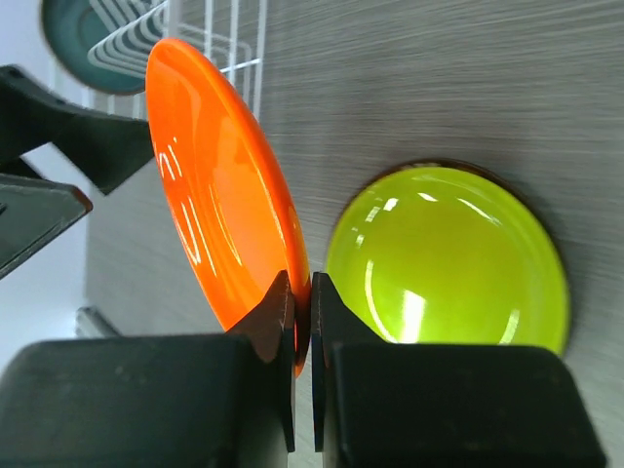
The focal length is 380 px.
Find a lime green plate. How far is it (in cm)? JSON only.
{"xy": [439, 258], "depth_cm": 23.4}
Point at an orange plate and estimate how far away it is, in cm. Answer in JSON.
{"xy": [226, 189], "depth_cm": 18.1}
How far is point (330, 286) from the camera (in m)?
0.12
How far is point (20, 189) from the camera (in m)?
0.16
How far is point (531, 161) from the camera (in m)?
0.21
